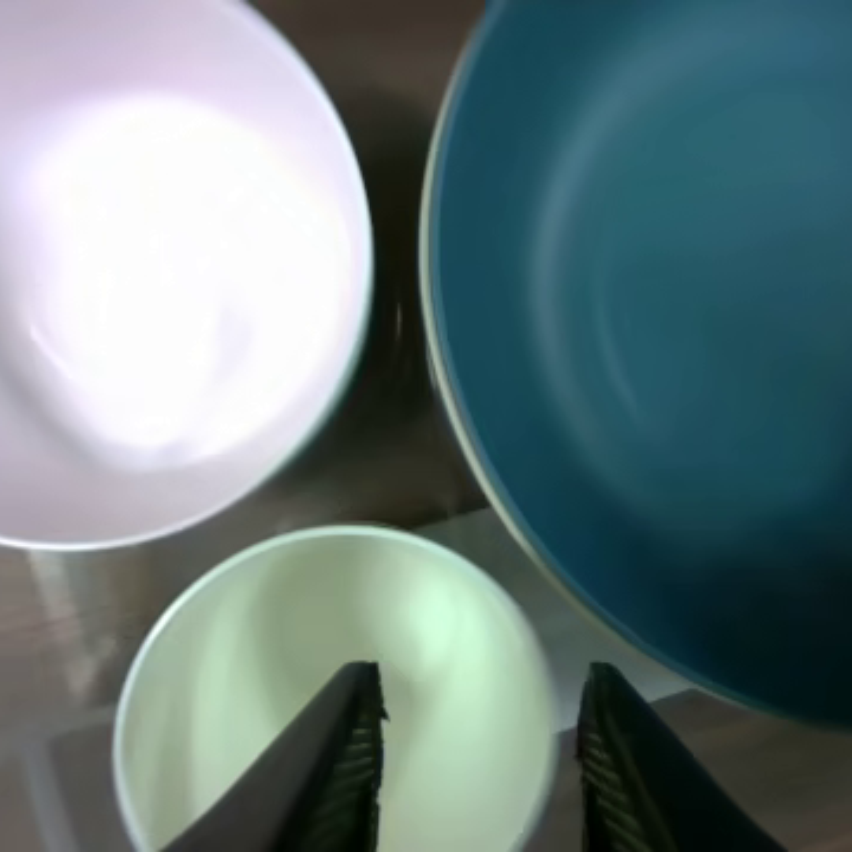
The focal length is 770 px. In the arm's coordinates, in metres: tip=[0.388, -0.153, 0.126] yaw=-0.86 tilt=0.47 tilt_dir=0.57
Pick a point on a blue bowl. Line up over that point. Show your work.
Blue bowl: pixel (834, 228)
Where the gripper would land: (450, 544)
Gap right in the image: about 0.104 m
Gap up in the image: about 0.090 m
Image right, in the arm's axes = (cos(yaw), sin(yaw)) = (cos(-0.86), sin(-0.86)) = (0.652, -0.758)
Image up, in the arm's axes = (-sin(yaw), cos(yaw)) = (0.758, 0.652)
Move = gap right * image right + gap up * image up = 0.104 * (0.652, -0.758) + 0.090 * (0.758, 0.652) = (0.136, -0.020) m
Target = tip + move = (0.388, -0.153) + (0.136, -0.020) = (0.524, -0.173) m
Distance to move = sqrt(0.136^2 + (-0.020)^2) = 0.137 m
Already lined up (within 0.02 m)? 0.137 >= 0.02, so no
